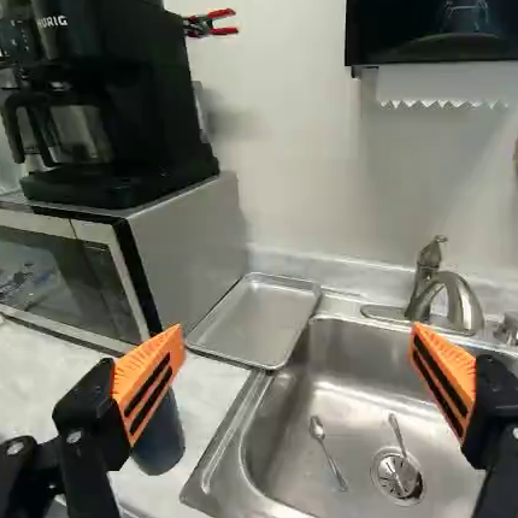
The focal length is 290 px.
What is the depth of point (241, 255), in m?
0.822
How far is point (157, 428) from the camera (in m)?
0.376
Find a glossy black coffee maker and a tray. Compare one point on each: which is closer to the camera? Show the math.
Glossy black coffee maker: pixel (99, 104), depth ≈ 50.0 cm
Tray: pixel (254, 327), depth ≈ 69.0 cm
Depths: 50.0 < 69.0
Closer: glossy black coffee maker
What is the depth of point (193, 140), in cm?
59.9
